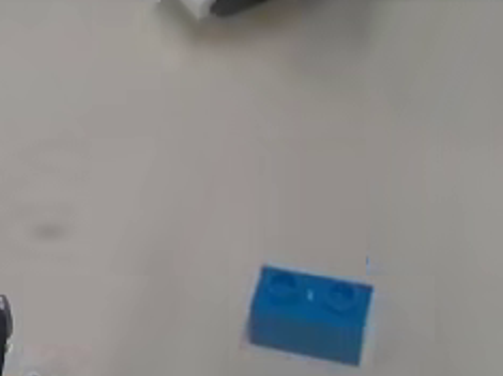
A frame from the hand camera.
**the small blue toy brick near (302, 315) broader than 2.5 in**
No.

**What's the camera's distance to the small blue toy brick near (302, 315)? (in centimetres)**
23.0 cm.

